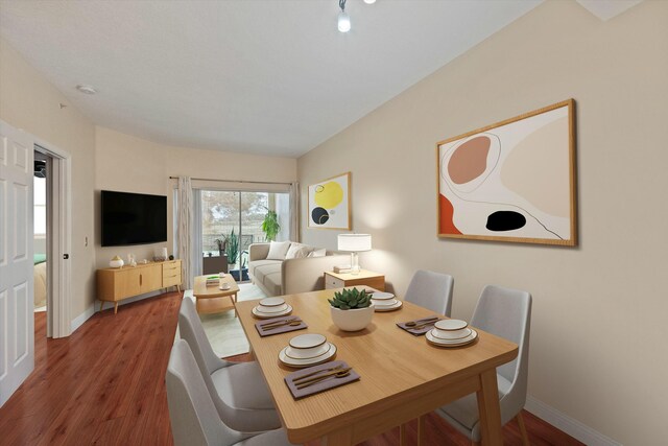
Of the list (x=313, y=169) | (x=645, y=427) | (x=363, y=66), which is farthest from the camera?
(x=313, y=169)

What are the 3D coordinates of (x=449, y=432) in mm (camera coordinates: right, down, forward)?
(701, 1275, 1761)

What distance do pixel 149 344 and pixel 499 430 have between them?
10.5 ft

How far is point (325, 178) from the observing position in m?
4.98

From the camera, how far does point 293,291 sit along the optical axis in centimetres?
355

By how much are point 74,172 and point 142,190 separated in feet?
4.50

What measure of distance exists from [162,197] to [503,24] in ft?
17.2

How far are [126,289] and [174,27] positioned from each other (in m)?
3.59

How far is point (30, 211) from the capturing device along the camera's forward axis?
8.00 ft

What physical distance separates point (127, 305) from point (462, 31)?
532cm

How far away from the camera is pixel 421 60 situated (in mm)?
2484

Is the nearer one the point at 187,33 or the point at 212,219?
the point at 187,33

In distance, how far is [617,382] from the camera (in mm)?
1533

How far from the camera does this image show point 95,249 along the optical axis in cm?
413

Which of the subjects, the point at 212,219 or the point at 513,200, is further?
the point at 212,219

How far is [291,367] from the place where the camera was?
106 centimetres

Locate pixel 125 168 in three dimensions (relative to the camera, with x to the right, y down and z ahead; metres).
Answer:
(-3.27, -0.85, 4.54)

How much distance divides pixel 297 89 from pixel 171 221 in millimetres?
3725

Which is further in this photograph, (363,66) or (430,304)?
(363,66)

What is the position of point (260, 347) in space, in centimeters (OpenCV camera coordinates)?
(-32, 53, 125)

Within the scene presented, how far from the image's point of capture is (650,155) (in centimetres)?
142

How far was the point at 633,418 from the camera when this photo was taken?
1.48m

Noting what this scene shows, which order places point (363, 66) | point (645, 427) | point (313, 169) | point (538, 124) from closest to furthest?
point (645, 427) < point (538, 124) < point (363, 66) < point (313, 169)
